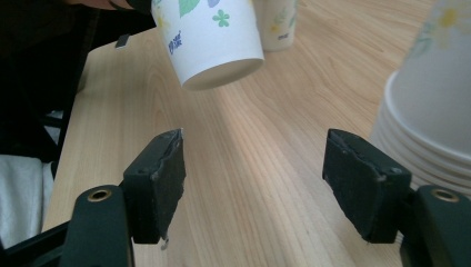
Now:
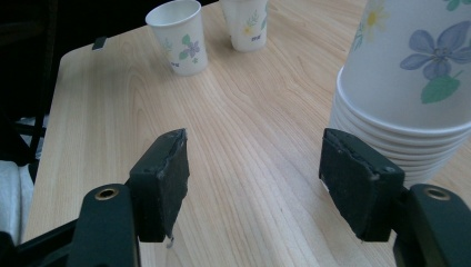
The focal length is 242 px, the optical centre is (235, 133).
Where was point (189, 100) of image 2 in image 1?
[210, 103]
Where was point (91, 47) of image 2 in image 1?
[114, 45]
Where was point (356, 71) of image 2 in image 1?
[415, 84]
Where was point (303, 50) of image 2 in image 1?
[335, 50]
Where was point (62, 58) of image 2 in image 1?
[88, 55]
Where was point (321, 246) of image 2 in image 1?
out of view
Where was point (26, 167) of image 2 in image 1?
[49, 165]
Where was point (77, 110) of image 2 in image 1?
[97, 110]
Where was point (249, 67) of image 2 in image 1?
[274, 68]
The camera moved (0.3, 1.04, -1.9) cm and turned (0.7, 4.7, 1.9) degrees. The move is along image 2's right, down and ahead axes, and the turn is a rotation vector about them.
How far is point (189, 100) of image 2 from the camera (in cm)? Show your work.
Match in image 1: (210, 103)
Lens distortion: small
Without the rotation = (210, 103) rotated by (-0.7, -4.7, -1.9) degrees = (189, 107)
Disparity in y = 107 − 100 = 7 px, too small to triangulate
Depth by eye ≈ 30.9 cm
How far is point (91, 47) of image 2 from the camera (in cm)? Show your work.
Match in image 1: (114, 45)
Lens distortion: small
Without the rotation = (114, 45) rotated by (-0.7, -4.7, -1.9) degrees = (86, 49)
Disparity in x = 86 − 91 = -5 px, too small to triangulate
Depth by eye ≈ 46.5 cm
